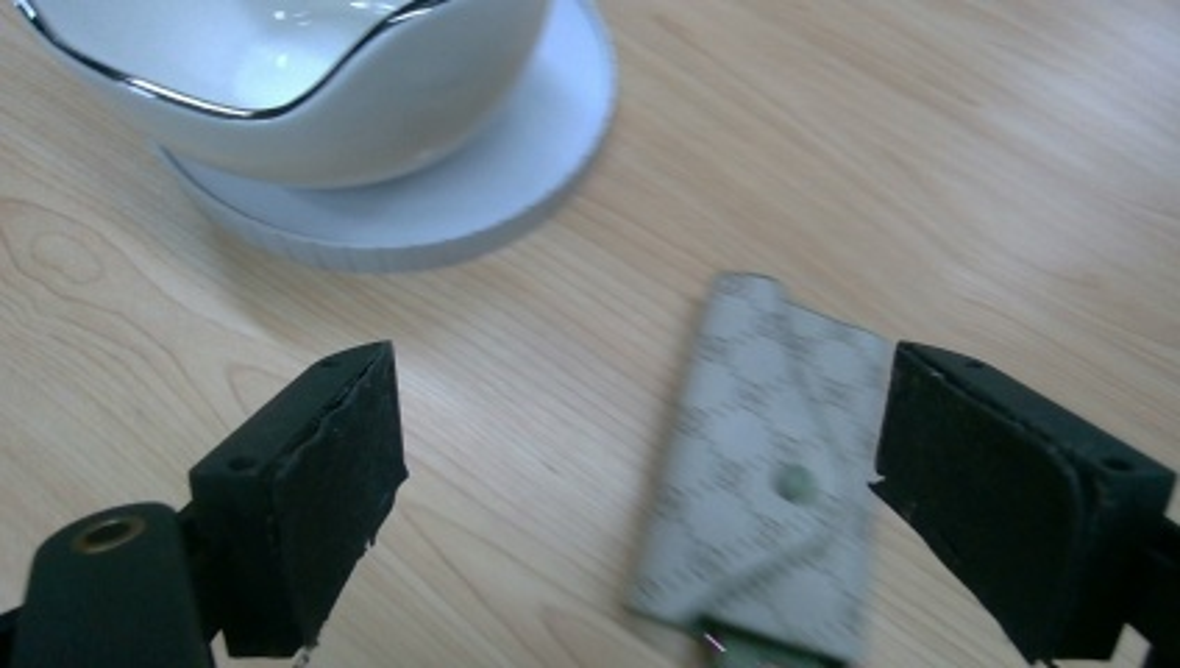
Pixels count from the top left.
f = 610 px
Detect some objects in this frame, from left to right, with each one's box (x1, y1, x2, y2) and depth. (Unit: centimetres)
- white ceramic bowl: [17, 0, 548, 186], 14.6 cm
- white round coaster: [161, 0, 618, 273], 20.5 cm
- gray patterned pouch: [629, 273, 891, 668], 15.8 cm

